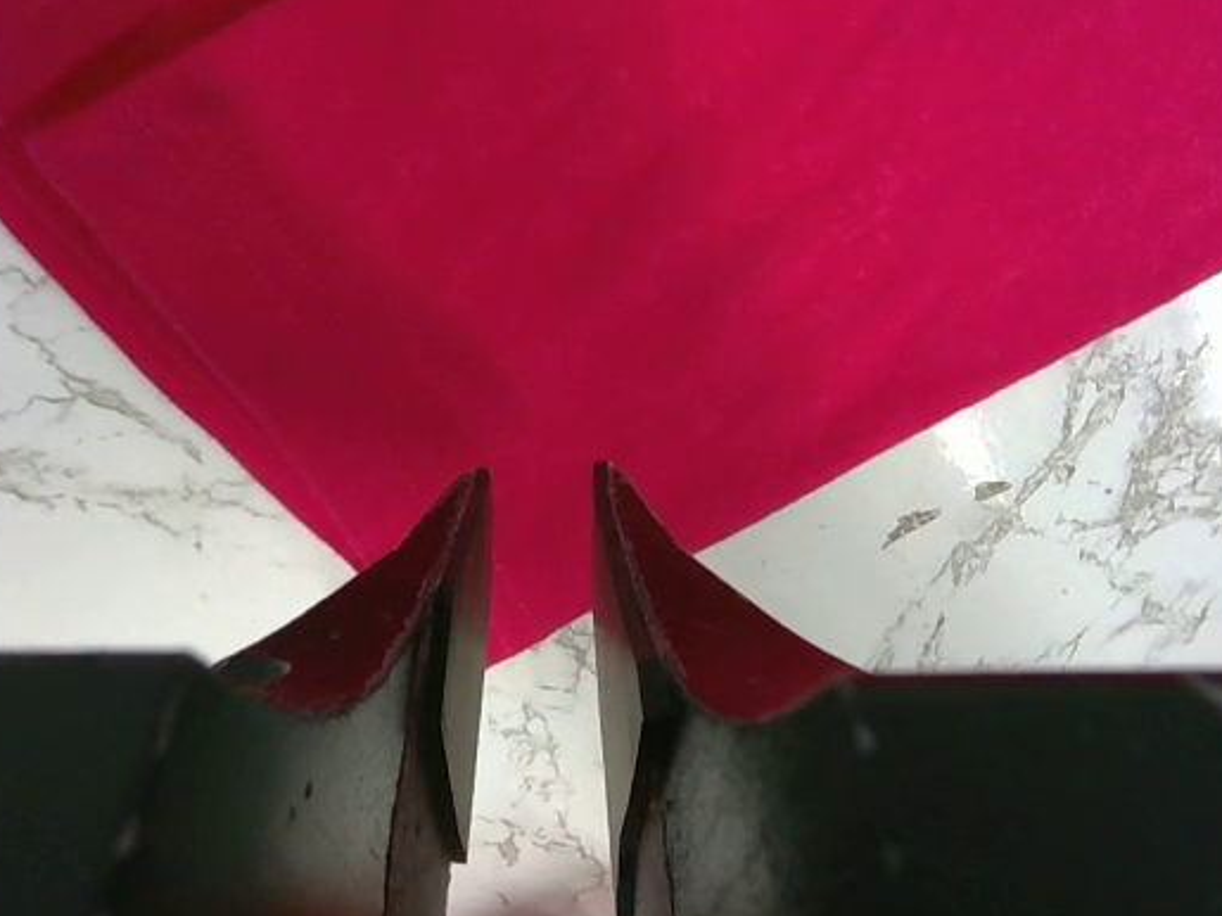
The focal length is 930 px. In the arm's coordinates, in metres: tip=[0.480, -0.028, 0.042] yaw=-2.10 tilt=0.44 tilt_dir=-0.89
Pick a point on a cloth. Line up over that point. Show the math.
Cloth: pixel (677, 157)
Where the gripper would land: (515, 412)
Gap right in the picture ≈ 0.028 m
Gap up in the picture ≈ 0.045 m
Picture right, in the arm's axes = (cos(yaw), sin(yaw)) = (cos(-2.10), sin(-2.10)) = (-0.505, -0.863)
Picture up, in the arm's axes = (-sin(yaw), cos(yaw)) = (0.863, -0.505)
Move = gap right × picture right + gap up × picture up = 0.028 × (-0.505, -0.863) + 0.045 × (0.863, -0.505) = (0.025, -0.047) m
Target = tip + move = (0.480, -0.028) + (0.025, -0.047) = (0.505, -0.075) m
Distance to move = √(0.025² + (-0.047)²) = 0.053 m
Lined up before moving (within 0.02 m)? 0.053 ≥ 0.02, so no
